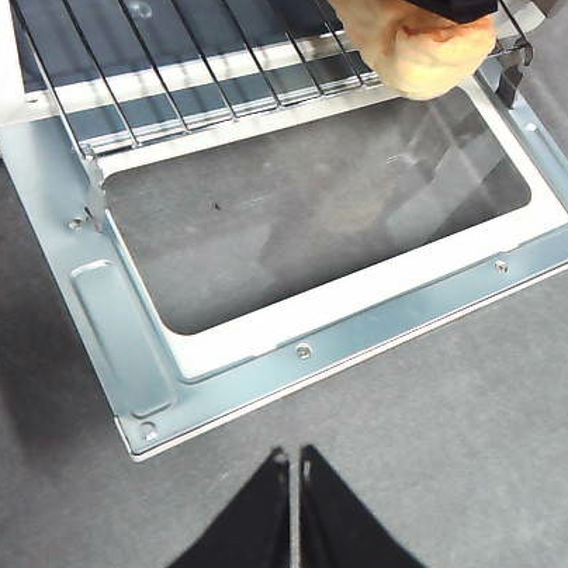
Distance from the jaw tips to the bread at (421,52) along the approach axis? 7.4 inches
My fingers vs the bread at (421,52): how far apart, left to right? right: 2.2 inches
